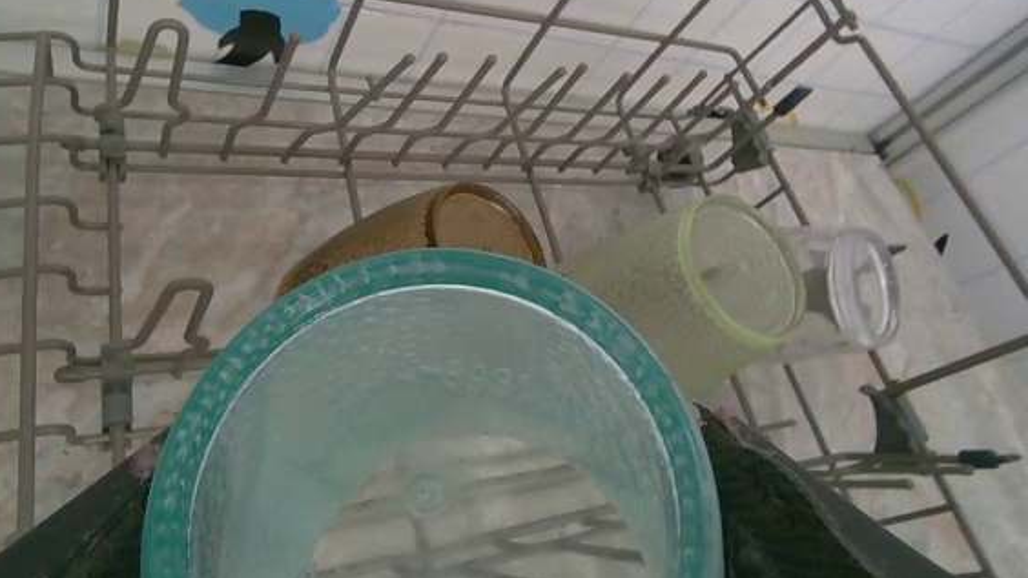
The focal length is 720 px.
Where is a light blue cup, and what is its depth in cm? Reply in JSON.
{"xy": [414, 363], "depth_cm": 10.2}
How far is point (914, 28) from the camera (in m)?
0.58
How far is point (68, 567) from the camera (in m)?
0.06
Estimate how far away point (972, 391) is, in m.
0.53
